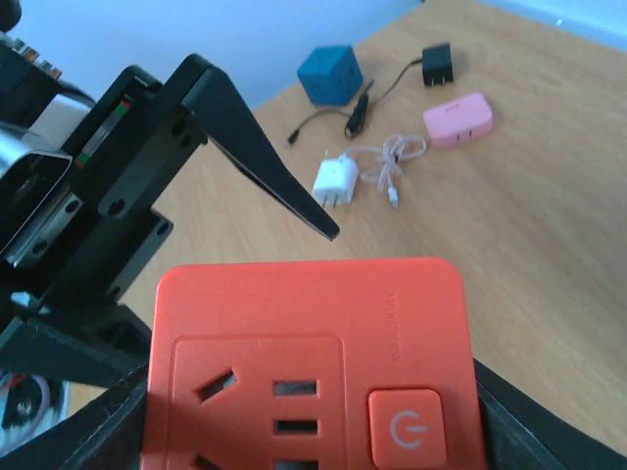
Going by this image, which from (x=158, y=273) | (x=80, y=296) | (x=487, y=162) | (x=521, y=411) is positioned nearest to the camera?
(x=521, y=411)

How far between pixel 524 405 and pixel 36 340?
15.1 cm

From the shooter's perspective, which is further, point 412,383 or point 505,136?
point 505,136

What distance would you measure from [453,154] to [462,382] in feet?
1.235

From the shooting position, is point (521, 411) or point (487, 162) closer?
point (521, 411)

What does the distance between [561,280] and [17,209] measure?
0.336 metres

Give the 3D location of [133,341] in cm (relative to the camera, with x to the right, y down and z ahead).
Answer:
(-8.0, 5.0, 17.4)

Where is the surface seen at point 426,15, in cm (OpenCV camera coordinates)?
(17.9, -33.4, 58.8)

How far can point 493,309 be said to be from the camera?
0.977 feet

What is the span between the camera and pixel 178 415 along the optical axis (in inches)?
2.61

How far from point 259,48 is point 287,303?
669mm

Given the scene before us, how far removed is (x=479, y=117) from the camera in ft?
1.305

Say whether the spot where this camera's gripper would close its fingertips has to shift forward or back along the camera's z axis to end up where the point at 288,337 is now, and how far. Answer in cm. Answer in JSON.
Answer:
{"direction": "back", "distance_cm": 2.6}

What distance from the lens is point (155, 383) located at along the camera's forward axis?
0.230 feet

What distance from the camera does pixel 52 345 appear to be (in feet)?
0.447

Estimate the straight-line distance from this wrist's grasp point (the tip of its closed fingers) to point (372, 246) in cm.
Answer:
29.0

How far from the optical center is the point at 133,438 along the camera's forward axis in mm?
65

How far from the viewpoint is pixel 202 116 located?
142 millimetres

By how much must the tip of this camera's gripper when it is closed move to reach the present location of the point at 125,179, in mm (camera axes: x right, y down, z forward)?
(-71, -54, 50)

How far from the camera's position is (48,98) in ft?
0.502

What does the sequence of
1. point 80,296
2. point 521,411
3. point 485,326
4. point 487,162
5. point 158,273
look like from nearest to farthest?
point 521,411
point 80,296
point 485,326
point 487,162
point 158,273

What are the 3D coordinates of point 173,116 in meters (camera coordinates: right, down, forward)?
(-0.052, -0.044, 0.145)

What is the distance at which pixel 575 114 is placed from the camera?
0.371m

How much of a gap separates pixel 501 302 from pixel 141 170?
27.3 cm

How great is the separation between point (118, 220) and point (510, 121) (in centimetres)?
38.8

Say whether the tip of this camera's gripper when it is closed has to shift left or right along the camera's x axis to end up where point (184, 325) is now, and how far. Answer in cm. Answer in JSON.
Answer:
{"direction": "left", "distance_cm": 2.4}

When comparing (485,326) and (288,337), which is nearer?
(288,337)
